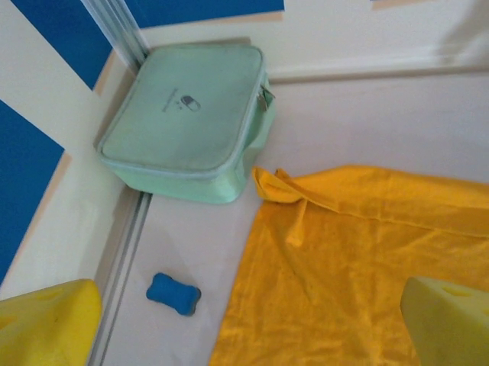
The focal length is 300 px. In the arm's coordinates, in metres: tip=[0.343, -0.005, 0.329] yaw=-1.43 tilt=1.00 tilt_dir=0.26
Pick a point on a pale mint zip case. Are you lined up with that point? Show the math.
Pale mint zip case: at (187, 123)
Where the gripper would land if lowered straight down: (296, 343)
Offset right in the image ≈ -0.130 m
Offset up in the image ≈ 0.286 m
Image right, in the arm's axes = (cos(yaw), sin(yaw)) = (cos(-1.43), sin(-1.43)) = (0.140, -0.990)
Image up, in the arm's axes = (-sin(yaw), cos(yaw)) = (0.990, 0.140)
Move = offset right * image right + offset up * image up = -0.130 * (0.140, -0.990) + 0.286 * (0.990, 0.140) = (0.265, 0.169) m
Goal = tip + move = (0.343, -0.005) + (0.265, 0.169) = (0.608, 0.164) m
Distance to move = sqrt(0.265^2 + 0.169^2) = 0.314 m
Lined up (within 0.02 m)? 0.314 >= 0.02, so no
